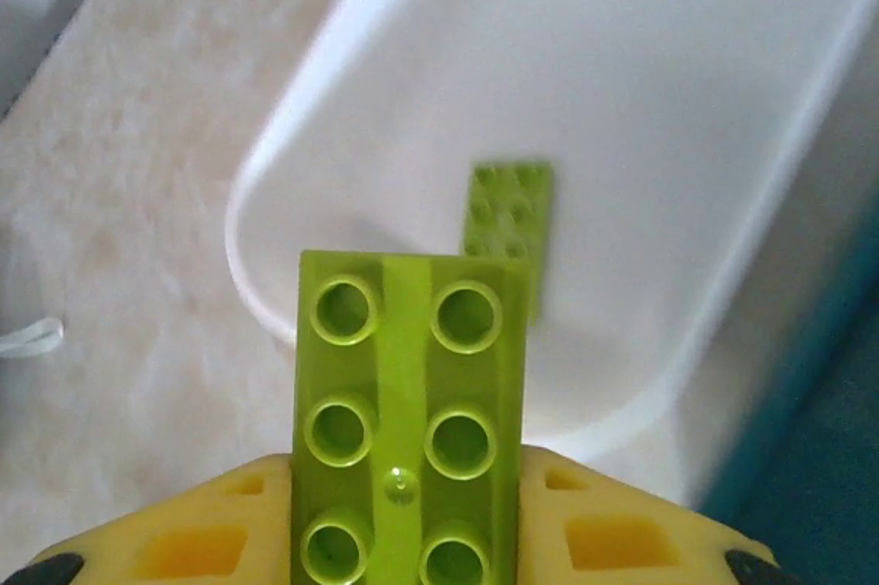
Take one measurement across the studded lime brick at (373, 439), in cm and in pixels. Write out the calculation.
Real span ≈ 3.0 cm
Opposite edges: (294, 436), (519, 445)
Span in the image = sqrt((519 - 294)^2 + (445 - 436)^2) = 225 px
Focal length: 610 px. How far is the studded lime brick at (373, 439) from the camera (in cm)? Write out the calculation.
Distance from the camera = focal length * real span / span in the image = 610 * 3.0 / 225 = 8.1 cm
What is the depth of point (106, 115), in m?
0.38
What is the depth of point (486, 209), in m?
0.24
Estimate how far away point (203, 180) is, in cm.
32.8
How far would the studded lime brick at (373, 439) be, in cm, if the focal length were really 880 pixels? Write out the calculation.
Distance from the camera = focal length * real span / span in the image = 880 * 3.0 / 225 = 11.7 cm
